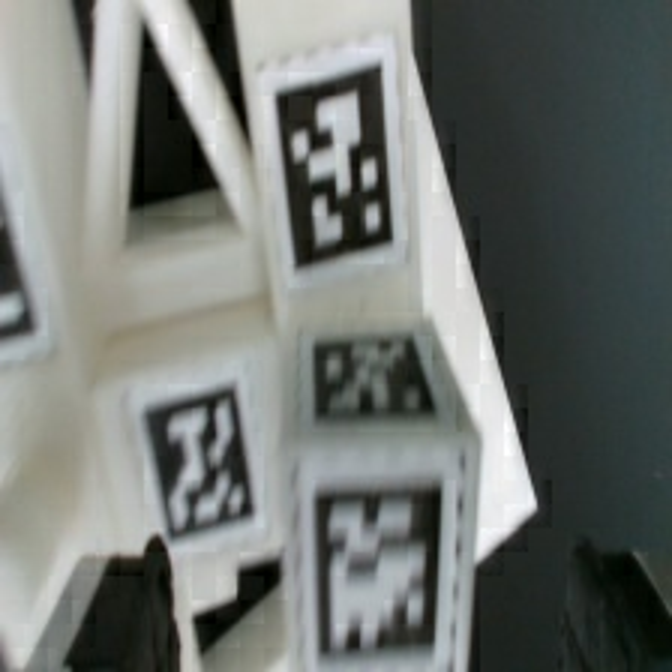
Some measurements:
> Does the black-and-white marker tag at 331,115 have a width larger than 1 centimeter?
Yes
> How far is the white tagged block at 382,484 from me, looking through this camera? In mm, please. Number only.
72
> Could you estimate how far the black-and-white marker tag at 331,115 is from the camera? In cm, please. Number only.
8.8
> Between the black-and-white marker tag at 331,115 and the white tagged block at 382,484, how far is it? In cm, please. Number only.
4.0
